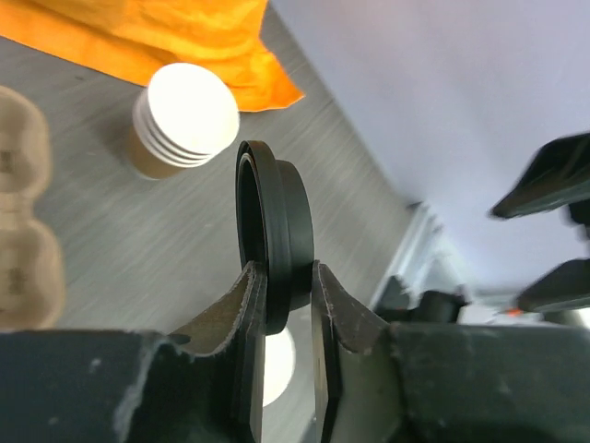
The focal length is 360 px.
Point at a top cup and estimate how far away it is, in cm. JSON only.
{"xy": [194, 106], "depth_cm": 33.8}
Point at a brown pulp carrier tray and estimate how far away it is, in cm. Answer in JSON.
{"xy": [31, 263], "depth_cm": 32.0}
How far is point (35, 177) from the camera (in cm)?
31.8
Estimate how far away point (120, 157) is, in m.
0.412
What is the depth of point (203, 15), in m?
0.414
